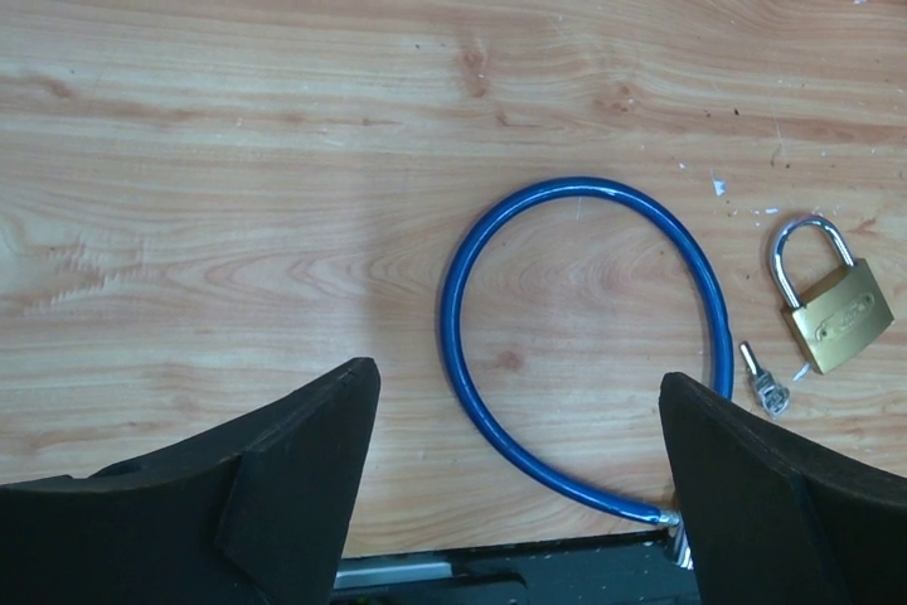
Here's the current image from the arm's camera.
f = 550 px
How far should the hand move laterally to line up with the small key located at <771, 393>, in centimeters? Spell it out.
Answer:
seventeen centimetres to the right
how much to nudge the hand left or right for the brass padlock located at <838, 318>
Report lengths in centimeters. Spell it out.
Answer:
twenty-one centimetres to the right
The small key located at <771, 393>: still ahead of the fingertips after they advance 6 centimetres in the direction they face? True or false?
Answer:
true
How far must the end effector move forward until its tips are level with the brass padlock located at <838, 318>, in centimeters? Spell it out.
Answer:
fifteen centimetres
